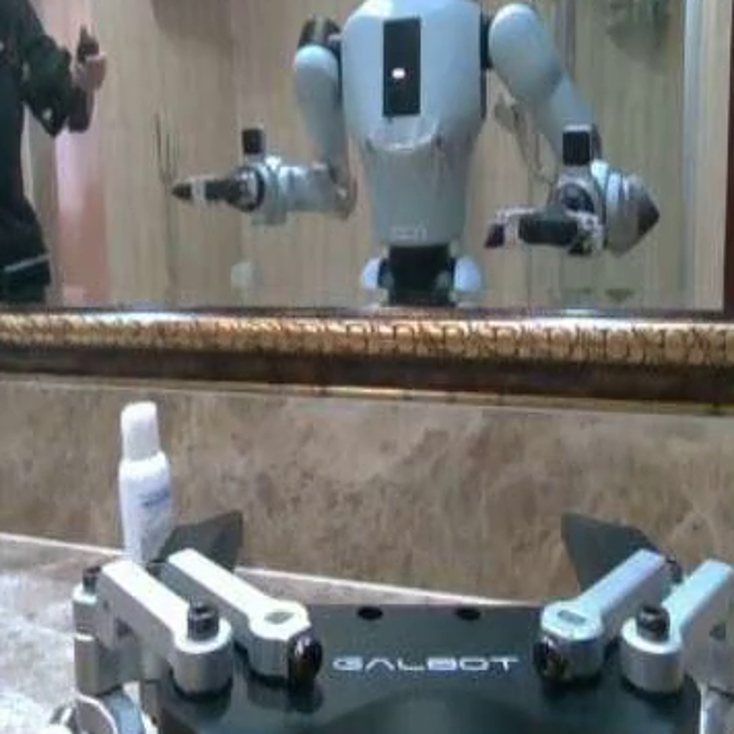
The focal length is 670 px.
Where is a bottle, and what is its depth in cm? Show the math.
Location: (147, 483)
Edges: (119, 483), (172, 480)
Apparent span = √((172 - 119)² + (483 - 480)²) = 53 px
Physical span ≈ 3.9 cm
Depth = focal length × physical span / apparent span = 670 × 3.9 / 53 = 49.3 cm
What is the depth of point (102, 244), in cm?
219.1
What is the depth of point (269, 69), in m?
2.731
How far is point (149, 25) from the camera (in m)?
2.462
